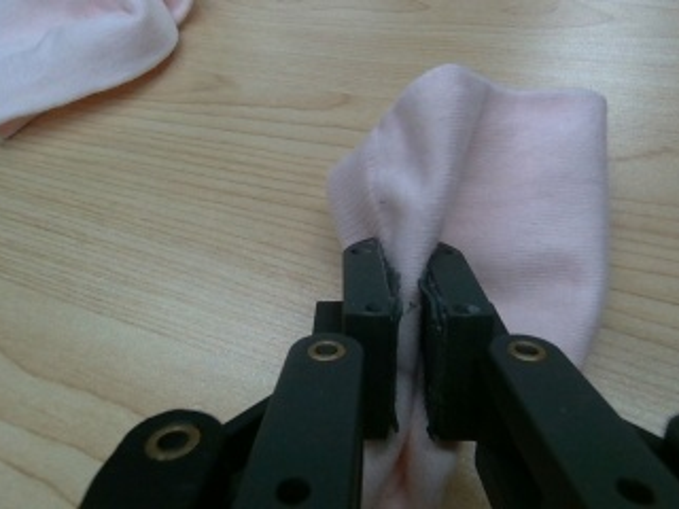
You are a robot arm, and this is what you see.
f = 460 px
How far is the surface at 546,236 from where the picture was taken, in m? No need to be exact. 0.09 metres
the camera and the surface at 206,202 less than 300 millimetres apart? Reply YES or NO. YES
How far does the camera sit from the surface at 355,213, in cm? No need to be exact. 10 centimetres
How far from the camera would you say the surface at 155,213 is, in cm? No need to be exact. 14 centimetres
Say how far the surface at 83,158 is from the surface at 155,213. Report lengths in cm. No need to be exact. 4 centimetres
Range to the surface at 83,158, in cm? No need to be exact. 16 centimetres
